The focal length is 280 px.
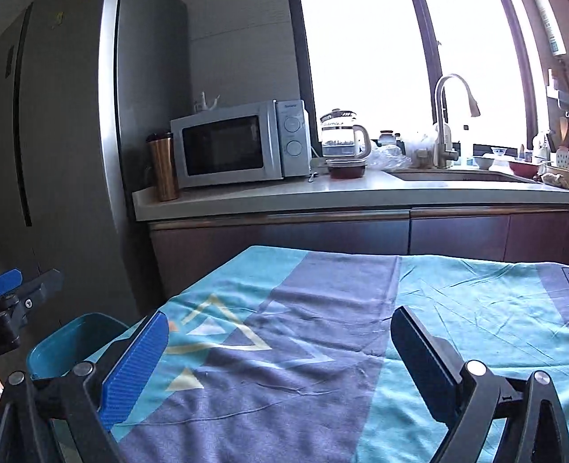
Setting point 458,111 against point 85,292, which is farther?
point 458,111

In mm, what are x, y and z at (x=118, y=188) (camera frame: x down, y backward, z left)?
(-120, -648, 454)

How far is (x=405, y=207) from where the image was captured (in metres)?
0.633

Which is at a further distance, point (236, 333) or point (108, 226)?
point (108, 226)

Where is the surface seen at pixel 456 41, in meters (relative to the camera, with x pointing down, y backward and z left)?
(-1.026, -0.988, -0.934)

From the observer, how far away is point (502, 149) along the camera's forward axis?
40.65 inches

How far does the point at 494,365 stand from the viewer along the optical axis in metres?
0.186

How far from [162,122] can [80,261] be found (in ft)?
1.831

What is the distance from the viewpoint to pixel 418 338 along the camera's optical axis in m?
0.082

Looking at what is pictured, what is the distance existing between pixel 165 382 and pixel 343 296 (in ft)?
0.797

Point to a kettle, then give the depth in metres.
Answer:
(341, 136), 1.004 metres

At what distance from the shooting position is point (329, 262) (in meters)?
0.453

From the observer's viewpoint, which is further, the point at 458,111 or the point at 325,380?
the point at 458,111

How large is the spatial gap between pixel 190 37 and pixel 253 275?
121.9 cm

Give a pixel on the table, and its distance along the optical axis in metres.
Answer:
(477, 319), 0.257 metres

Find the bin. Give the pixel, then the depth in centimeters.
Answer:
(67,346), 36.0 centimeters

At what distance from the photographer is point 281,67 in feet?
3.431

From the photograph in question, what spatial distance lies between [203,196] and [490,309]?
27.44 inches

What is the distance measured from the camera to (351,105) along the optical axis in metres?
1.194

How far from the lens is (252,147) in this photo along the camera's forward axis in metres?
0.798
